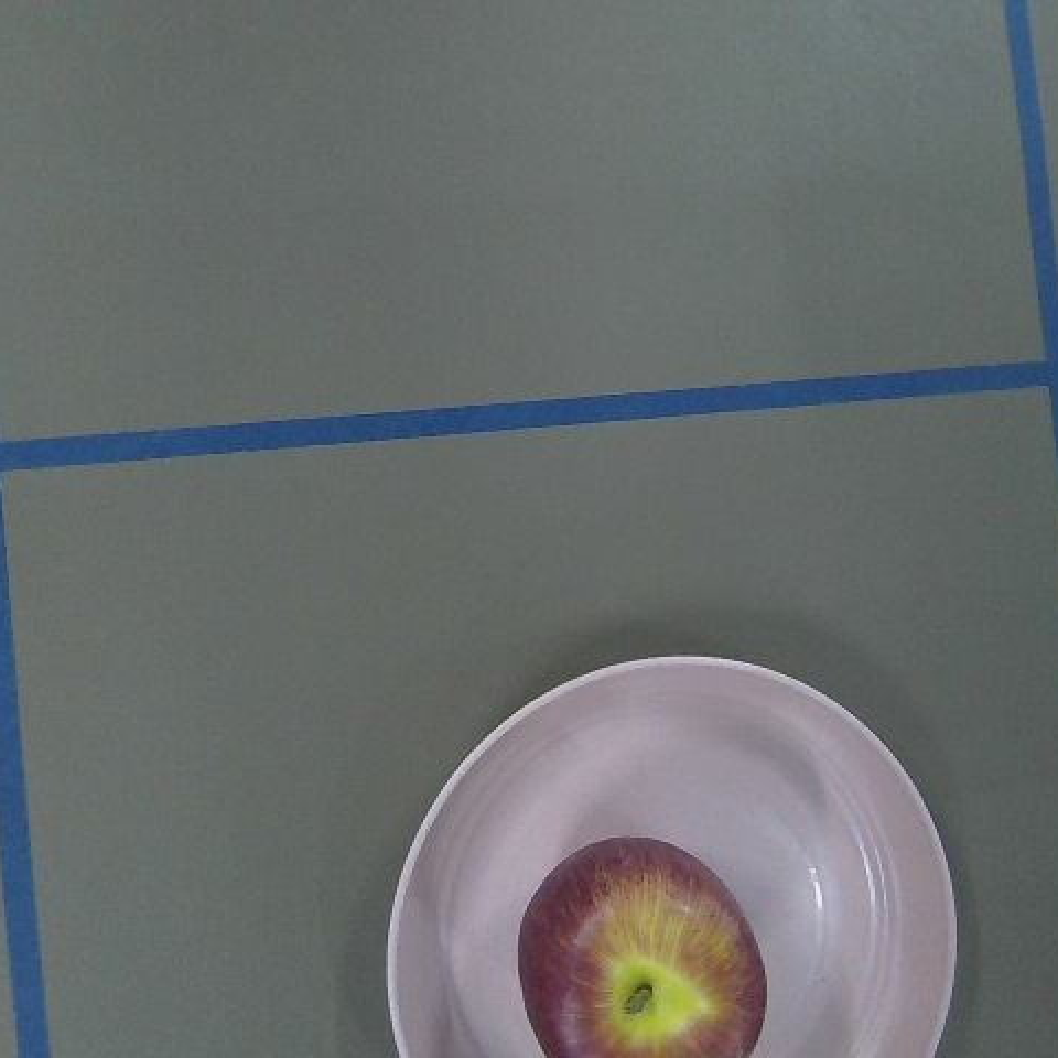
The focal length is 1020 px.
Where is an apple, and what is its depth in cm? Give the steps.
Position in the image: (640, 957)
Endpoints: (519, 947), (757, 947)
Span in the image = 757 - 519 = 238 px
Actual span ≈ 7.3 cm
Distance = focal length * actual span / span in the image = 1020 * 7.3 / 238 = 31.3 cm
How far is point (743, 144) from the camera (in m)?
0.396
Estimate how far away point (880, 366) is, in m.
0.400
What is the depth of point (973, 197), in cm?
40.8
